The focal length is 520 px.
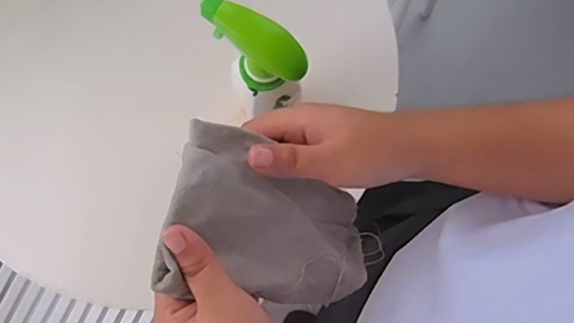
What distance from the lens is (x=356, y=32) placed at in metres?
0.700

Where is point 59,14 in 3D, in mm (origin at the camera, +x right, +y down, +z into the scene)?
(-330, -213, 756)

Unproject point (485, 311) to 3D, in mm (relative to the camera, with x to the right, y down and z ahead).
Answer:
(93, 70, 244)

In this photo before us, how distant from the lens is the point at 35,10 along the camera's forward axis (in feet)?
2.429

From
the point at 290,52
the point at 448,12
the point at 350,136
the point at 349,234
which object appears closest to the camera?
the point at 350,136

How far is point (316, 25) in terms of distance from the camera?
0.729 metres

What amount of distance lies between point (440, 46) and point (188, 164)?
1.379 metres

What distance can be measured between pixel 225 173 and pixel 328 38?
0.483 metres

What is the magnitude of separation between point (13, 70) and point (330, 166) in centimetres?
59.9

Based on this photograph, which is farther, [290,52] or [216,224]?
[290,52]

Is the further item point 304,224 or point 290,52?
point 290,52

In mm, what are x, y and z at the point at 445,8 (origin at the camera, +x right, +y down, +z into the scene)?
(443, -425, 1467)

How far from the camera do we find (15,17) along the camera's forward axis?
72.6cm

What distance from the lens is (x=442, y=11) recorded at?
1475mm

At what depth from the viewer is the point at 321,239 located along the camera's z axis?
324mm

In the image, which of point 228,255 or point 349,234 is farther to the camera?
point 349,234

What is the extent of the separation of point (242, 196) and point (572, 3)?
1502 mm

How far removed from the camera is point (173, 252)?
0.888 feet

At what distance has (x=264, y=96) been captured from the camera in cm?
48.3

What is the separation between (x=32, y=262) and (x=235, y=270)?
414 millimetres

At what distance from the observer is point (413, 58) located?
5.007 feet

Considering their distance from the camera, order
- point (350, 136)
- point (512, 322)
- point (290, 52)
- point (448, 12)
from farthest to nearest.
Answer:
point (448, 12)
point (290, 52)
point (350, 136)
point (512, 322)

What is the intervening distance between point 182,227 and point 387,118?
13.8 cm
